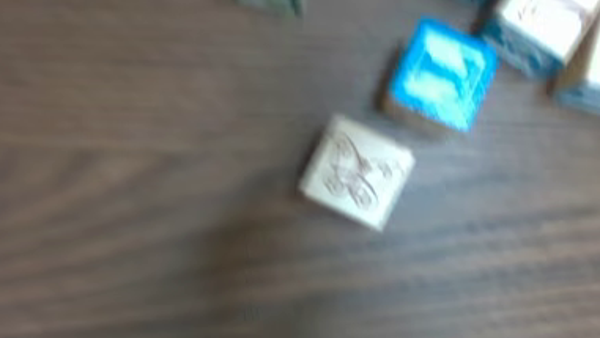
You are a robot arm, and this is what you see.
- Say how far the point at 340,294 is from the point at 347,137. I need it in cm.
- 6.7 cm
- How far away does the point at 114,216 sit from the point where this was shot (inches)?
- 8.3 in
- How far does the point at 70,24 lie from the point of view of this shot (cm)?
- 21.5 cm
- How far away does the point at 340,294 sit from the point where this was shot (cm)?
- 20.3 cm
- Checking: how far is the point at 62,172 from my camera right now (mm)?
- 212 mm
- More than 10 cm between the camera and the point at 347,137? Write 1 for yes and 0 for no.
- 1
